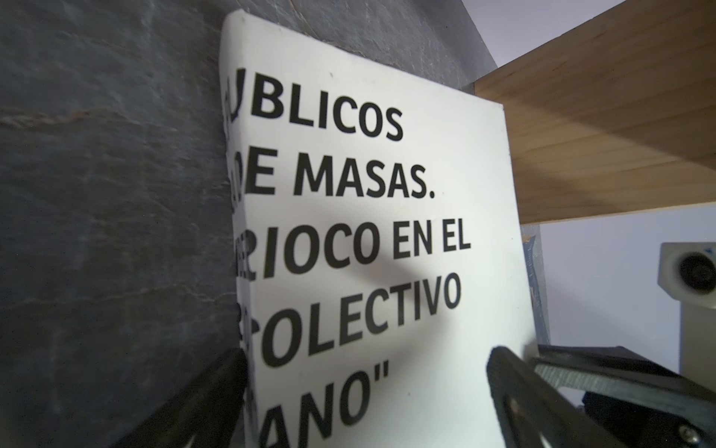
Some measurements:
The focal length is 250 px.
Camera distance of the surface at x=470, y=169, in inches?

Roughly 5.7 inches from the viewpoint.

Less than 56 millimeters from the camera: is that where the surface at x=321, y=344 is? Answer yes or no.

No.

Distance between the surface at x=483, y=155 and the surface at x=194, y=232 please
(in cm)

Just about 15.6 centimeters.

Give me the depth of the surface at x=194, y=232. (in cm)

About 10.1 centimeters from the camera.

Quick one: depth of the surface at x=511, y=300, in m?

Depth: 0.149 meters.

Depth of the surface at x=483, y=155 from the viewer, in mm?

It's 153 millimeters away.

